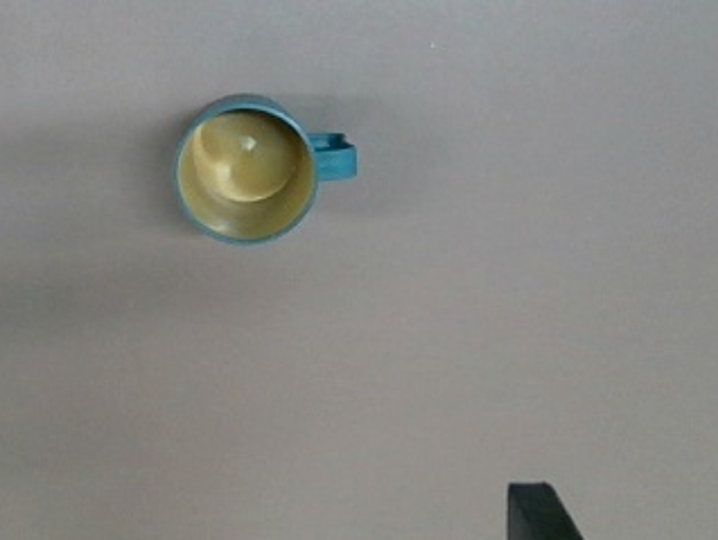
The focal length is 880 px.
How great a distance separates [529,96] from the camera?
592mm

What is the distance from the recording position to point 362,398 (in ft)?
2.11

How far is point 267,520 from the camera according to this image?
26.16 inches

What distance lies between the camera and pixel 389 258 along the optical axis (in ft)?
2.02

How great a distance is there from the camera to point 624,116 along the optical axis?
60.3cm

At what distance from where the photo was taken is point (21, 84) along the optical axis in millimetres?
554

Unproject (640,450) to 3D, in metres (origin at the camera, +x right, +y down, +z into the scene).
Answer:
(0.209, 0.133, 0.680)

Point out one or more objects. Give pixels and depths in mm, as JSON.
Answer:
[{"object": "cup", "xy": [251, 175], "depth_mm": 581}]

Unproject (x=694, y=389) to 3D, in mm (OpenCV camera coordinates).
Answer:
(246, 87, 669)

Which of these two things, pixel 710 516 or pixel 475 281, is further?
pixel 710 516

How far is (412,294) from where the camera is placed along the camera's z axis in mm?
625

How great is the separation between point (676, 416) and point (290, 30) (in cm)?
40.1

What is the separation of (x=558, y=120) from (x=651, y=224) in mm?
103

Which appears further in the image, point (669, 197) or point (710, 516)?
point (710, 516)

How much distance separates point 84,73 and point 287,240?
17.6 cm

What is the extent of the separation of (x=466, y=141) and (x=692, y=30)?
17.0cm

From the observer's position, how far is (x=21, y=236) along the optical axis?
0.58 m

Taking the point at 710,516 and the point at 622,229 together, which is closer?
the point at 622,229
